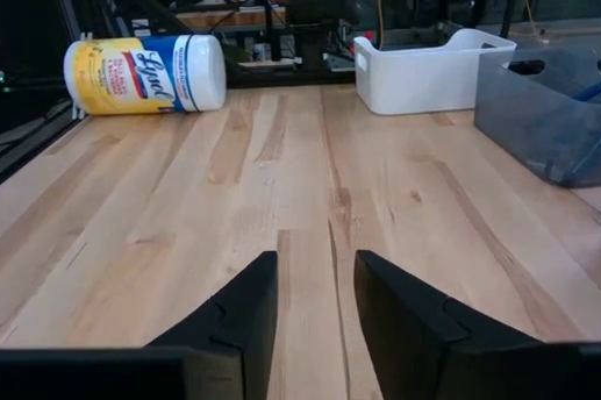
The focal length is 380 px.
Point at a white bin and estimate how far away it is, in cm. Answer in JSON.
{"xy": [412, 80], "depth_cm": 50.6}
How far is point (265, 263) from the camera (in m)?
0.095
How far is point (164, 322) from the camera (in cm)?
24.9
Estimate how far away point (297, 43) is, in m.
0.639
